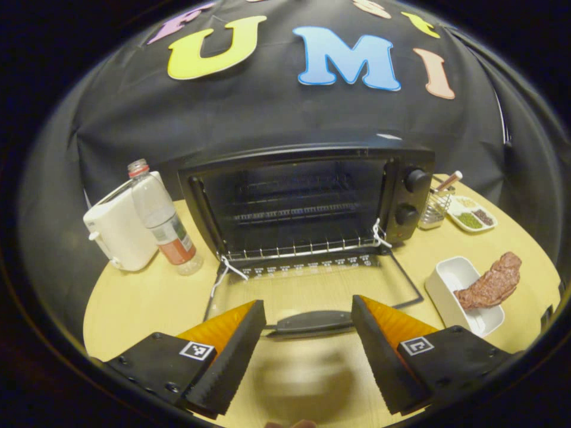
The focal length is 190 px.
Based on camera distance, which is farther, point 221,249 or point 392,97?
point 392,97

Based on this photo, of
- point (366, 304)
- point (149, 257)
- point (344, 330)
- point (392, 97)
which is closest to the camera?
point (366, 304)

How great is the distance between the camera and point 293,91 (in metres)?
0.437

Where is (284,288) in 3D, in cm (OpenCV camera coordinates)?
(-0.3, 13.0, 27.1)

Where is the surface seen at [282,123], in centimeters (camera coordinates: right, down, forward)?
(-1.5, -29.8, 49.4)

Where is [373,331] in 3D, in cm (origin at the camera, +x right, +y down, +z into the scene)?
(4.8, 7.6, 7.9)

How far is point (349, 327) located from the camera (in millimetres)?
190

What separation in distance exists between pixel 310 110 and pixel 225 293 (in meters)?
0.552

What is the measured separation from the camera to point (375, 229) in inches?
10.87

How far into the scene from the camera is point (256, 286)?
0.279 metres

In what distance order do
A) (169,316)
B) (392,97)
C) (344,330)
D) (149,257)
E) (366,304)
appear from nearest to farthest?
1. (366,304)
2. (344,330)
3. (169,316)
4. (149,257)
5. (392,97)

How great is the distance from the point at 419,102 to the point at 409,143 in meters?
0.489

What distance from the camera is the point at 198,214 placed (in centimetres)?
25.3

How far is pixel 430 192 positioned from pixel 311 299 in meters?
0.306

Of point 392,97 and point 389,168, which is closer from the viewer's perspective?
point 389,168

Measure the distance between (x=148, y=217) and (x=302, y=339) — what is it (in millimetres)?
297

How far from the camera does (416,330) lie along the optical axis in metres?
0.067

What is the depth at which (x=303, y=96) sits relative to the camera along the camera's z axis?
17.60 inches

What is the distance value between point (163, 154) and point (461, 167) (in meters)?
1.220

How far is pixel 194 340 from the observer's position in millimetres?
73

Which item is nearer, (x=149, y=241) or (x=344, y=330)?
(x=344, y=330)

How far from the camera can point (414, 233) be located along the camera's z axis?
333 millimetres

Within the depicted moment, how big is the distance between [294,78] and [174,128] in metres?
0.393
